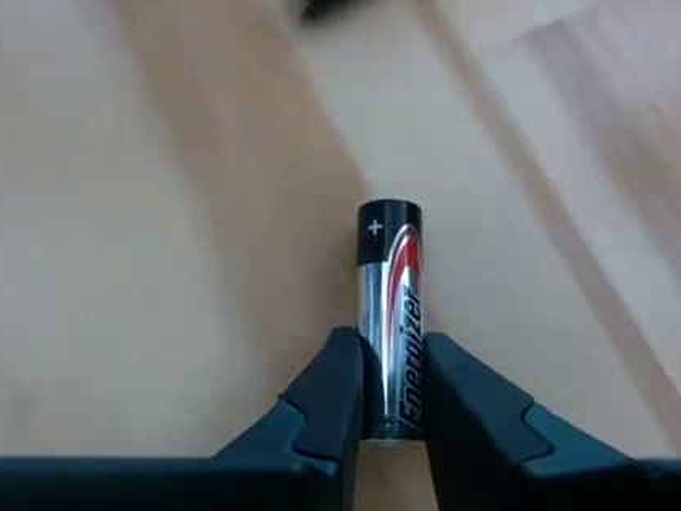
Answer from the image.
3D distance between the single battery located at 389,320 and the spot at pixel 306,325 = 2.0 cm
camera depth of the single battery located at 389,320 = 9.9 cm
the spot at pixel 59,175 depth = 11.1 cm
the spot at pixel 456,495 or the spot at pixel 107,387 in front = The spot at pixel 456,495
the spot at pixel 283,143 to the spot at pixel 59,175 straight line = 4.8 cm
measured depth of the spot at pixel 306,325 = 11.0 cm
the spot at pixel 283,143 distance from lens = 12.1 cm
